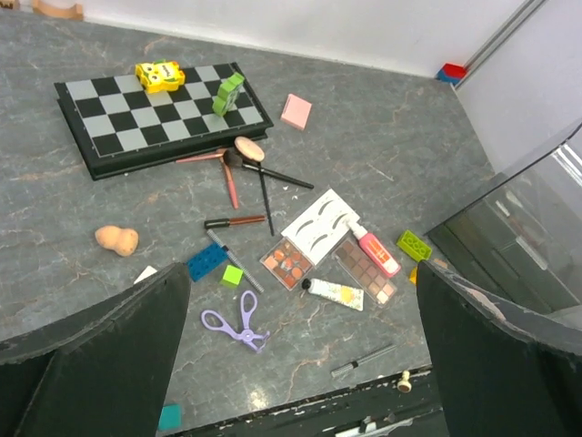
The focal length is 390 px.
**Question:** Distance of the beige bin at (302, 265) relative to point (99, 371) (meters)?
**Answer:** I can't answer that: there isn't a beige bin in the photo.

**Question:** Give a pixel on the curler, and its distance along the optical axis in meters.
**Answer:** (247, 335), 0.560m

